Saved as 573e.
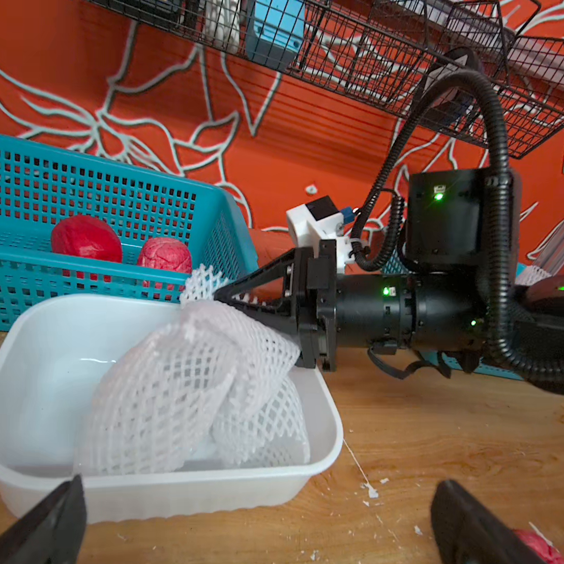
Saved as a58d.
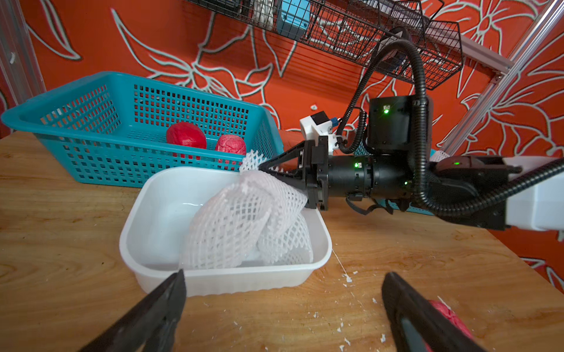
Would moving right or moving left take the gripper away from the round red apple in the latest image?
Right
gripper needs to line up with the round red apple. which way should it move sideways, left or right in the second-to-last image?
Left
